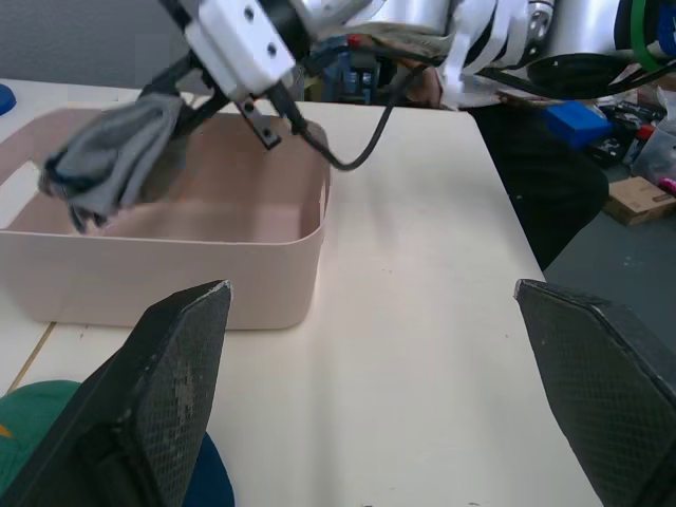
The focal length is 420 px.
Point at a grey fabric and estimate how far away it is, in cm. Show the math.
Position in the image: (123, 163)
Opposite edges: (47, 194), (170, 138)
Size in the image = √((170 − 47)² + (194 − 138)²) = 135 px
Actual size ≈ 7.9 cm
Distance from the camera = focal length × actual size ÷ size in the image = 420 × 7.9 ÷ 135 = 24.6 cm
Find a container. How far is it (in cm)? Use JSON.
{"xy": [240, 221], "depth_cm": 39.4}
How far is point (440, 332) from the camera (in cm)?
32.2
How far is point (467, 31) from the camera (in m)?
0.279
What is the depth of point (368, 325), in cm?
32.5
